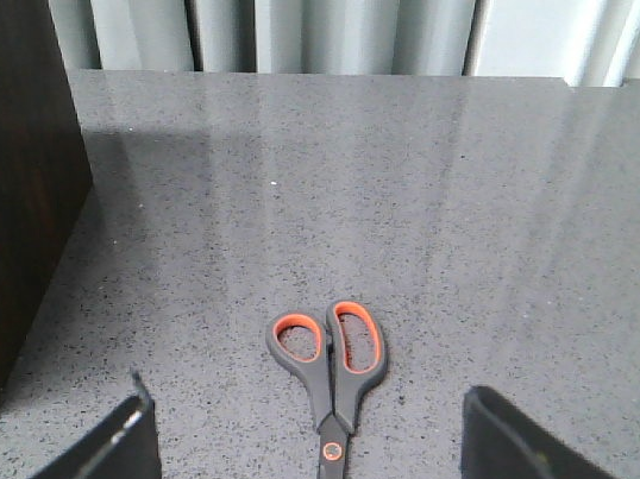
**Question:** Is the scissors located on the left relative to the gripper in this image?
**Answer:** No.

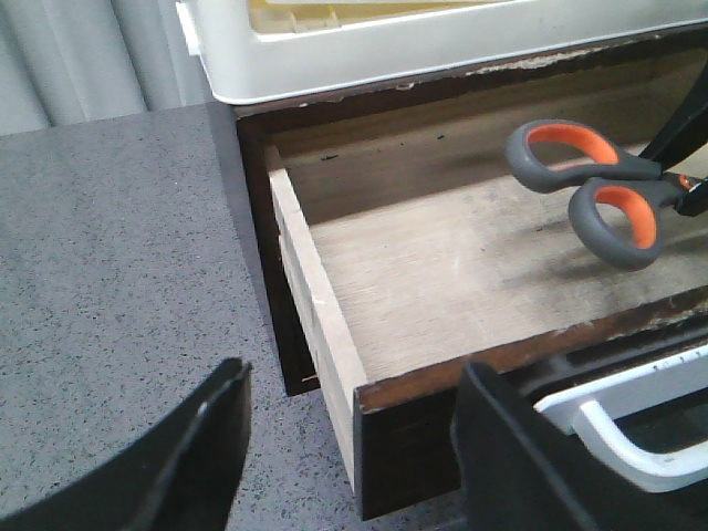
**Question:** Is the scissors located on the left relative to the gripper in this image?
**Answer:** No.

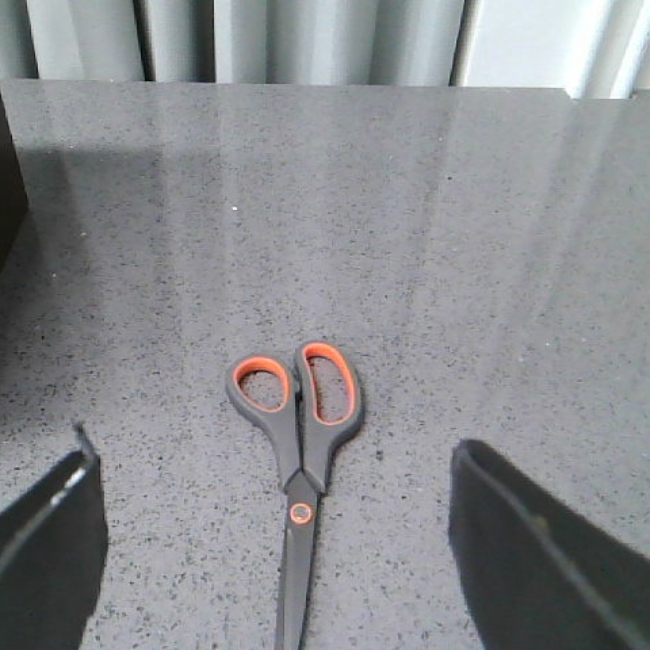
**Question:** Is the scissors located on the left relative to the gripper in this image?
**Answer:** No.

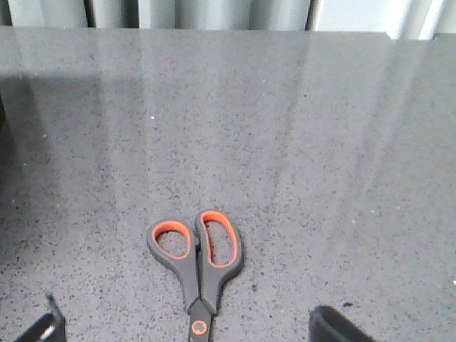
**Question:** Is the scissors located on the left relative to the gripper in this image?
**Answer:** No.

